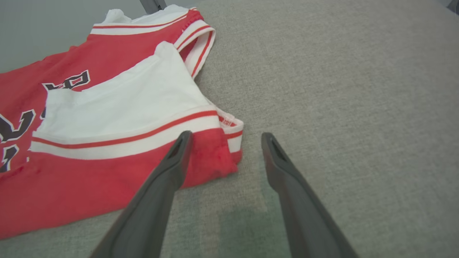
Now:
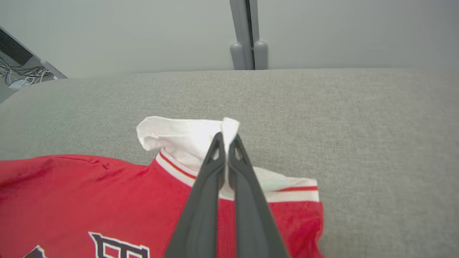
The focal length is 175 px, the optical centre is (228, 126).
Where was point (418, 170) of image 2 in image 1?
[275, 24]
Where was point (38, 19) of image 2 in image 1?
out of view
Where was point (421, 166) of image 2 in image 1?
[277, 22]
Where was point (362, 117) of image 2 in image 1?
[234, 9]
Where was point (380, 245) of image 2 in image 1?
[251, 72]
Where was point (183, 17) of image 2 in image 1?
out of view
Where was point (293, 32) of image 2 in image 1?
out of view
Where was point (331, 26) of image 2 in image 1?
out of view
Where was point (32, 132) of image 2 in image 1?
out of view
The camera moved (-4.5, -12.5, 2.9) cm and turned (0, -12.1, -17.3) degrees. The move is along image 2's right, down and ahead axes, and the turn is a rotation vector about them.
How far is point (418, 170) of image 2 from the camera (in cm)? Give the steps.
Same point in image 1: (275, 24)
Lens distortion: too large to triangulate
Estimated depth ≈ 14.4 cm
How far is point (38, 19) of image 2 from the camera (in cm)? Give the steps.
Same point in image 1: out of view, so can't triangulate
Estimated depth ≈ 58.2 cm
